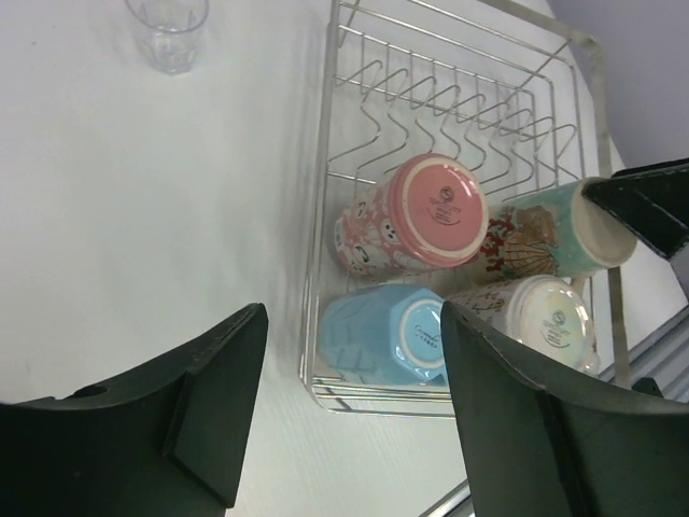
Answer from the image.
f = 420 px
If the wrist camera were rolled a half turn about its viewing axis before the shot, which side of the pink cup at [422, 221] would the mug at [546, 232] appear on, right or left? left
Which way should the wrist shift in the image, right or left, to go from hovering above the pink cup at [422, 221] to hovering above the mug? right
